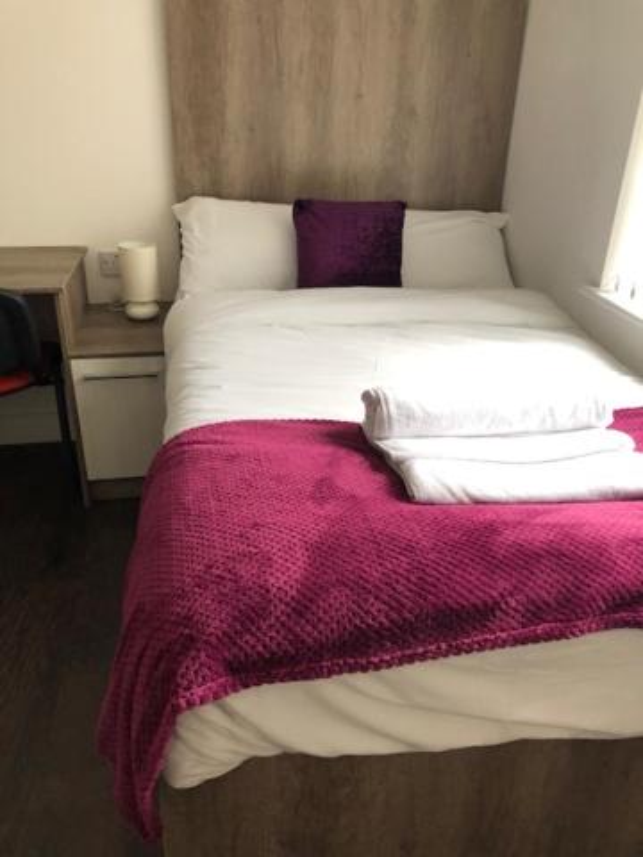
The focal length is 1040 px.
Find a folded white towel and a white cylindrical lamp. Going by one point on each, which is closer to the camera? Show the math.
Folded white towel: at (508, 447), depth ≈ 267.4 cm
White cylindrical lamp: at (140, 279), depth ≈ 383.9 cm
Comparison: 267.4 < 383.9
Answer: folded white towel
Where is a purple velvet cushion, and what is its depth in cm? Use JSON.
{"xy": [349, 243], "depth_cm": 380.0}
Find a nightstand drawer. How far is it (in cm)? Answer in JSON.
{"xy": [118, 413], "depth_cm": 371.3}
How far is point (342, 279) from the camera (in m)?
3.80
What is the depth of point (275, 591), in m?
2.29
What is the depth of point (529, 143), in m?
3.93
